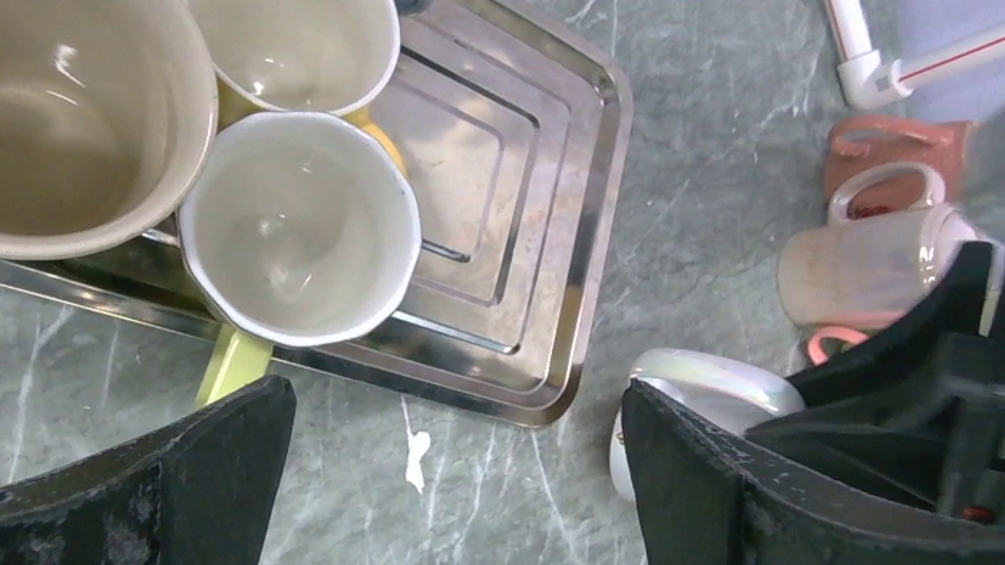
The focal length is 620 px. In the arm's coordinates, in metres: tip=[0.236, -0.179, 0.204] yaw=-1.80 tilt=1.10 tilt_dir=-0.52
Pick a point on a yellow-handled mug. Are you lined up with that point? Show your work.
Yellow-handled mug: pixel (296, 234)
Where the gripper would land if it went straight down: (284, 393)
Offset right in the picture ≈ -0.001 m
Offset up in the picture ≈ 0.080 m
Picture right, in the arm's axes = (cos(yaw), sin(yaw)) = (cos(-1.80), sin(-1.80)) = (-0.227, -0.974)
Picture up, in the arm's axes = (-sin(yaw), cos(yaw)) = (0.974, -0.227)
Move = offset right × picture right + offset up × picture up = -0.001 × (-0.227, -0.974) + 0.080 × (0.974, -0.227) = (0.078, -0.017) m
Goal = tip + move = (0.236, -0.179) + (0.078, -0.017) = (0.314, -0.196) m
Distance to move = √(0.078² + (-0.017)²) = 0.080 m
Lined up (within 0.02 m)? 0.080 ≥ 0.02, so no
